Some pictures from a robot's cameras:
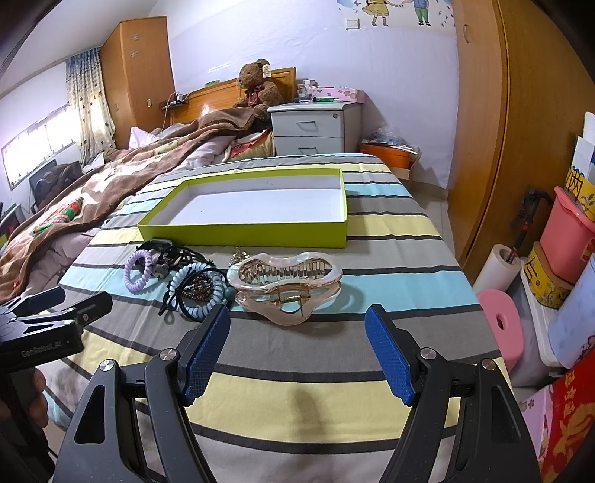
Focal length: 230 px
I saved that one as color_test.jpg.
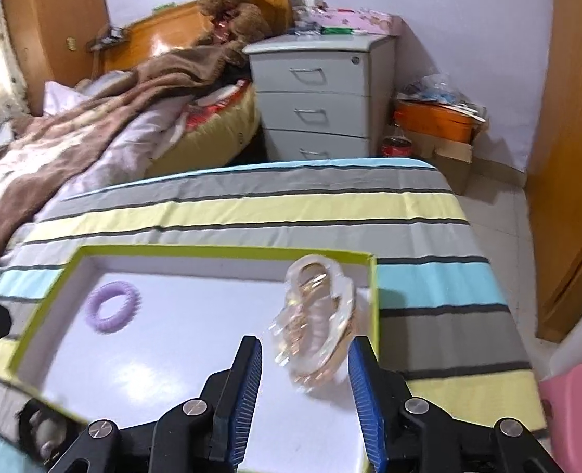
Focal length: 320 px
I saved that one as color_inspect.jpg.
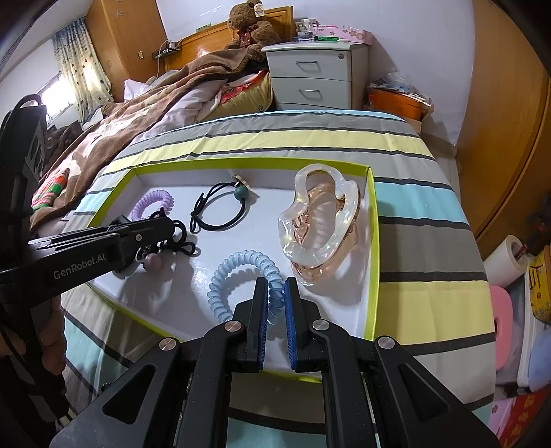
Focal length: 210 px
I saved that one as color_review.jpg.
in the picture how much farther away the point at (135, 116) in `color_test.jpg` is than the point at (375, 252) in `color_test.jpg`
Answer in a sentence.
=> The point at (135, 116) in `color_test.jpg` sits deeper in the scene than the point at (375, 252) in `color_test.jpg`, by 127.3 cm.
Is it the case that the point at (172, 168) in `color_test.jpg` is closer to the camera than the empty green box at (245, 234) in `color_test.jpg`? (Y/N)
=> N
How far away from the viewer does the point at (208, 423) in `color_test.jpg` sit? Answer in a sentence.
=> In camera coordinates, the point at (208, 423) in `color_test.jpg` has a depth of 11.2 cm.
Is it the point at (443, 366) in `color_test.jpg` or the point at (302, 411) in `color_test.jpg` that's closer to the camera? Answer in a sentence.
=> Of the point at (443, 366) in `color_test.jpg` and the point at (302, 411) in `color_test.jpg`, the camera is closer to the point at (443, 366) in `color_test.jpg`.
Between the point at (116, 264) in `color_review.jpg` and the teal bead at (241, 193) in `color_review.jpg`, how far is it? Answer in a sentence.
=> The vector from the teal bead at (241, 193) in `color_review.jpg` to the point at (116, 264) in `color_review.jpg` has a length of 12.2 cm.
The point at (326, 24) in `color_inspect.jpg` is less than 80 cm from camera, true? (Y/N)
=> N
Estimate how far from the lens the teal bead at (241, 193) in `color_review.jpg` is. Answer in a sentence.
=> The teal bead at (241, 193) in `color_review.jpg` lies at roughly 18.3 cm from the camera.
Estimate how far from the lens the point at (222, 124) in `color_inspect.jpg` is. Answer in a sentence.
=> The depth of the point at (222, 124) in `color_inspect.jpg` is 96.3 cm.
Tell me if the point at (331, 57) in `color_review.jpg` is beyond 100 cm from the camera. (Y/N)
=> N
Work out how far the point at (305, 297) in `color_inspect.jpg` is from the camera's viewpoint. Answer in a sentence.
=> The z-distance from the camera to the point at (305, 297) in `color_inspect.jpg` is 19.5 cm.
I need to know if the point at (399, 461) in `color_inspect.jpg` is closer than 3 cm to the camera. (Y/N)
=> N
